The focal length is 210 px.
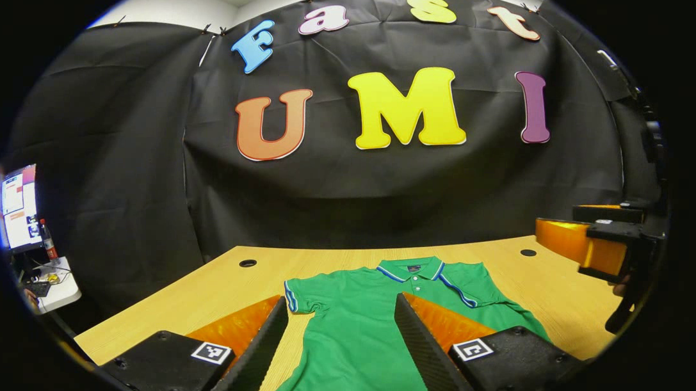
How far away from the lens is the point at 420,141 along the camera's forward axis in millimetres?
573

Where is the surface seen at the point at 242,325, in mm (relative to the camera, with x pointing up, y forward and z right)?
(-83, 82, -59)

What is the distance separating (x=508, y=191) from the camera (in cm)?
56.0

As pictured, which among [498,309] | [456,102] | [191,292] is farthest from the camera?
[456,102]

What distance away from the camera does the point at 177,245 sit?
616 millimetres

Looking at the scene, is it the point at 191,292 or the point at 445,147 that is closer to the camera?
the point at 191,292

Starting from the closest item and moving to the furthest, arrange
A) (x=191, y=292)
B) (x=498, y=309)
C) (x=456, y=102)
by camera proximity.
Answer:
1. (x=498, y=309)
2. (x=191, y=292)
3. (x=456, y=102)

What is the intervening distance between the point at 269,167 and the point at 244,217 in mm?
237

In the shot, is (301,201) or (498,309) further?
(301,201)

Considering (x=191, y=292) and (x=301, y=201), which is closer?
(x=191, y=292)

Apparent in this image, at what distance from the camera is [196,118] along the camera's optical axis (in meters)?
0.619

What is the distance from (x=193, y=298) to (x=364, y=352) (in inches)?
15.88

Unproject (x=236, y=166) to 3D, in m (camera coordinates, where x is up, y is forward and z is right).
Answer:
(0.119, 0.637, -0.387)

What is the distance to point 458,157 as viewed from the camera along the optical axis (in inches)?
22.04

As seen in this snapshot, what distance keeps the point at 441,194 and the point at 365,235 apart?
0.926ft

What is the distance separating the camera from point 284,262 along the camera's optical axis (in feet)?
1.787

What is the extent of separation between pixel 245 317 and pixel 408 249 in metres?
0.573

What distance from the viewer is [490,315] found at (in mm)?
233

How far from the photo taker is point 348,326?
0.270 m

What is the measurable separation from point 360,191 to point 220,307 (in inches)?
20.19

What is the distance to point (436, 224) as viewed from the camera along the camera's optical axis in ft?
1.992

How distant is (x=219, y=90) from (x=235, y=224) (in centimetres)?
62.4

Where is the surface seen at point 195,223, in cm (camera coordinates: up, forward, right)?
(-12.5, 69.7, -65.1)
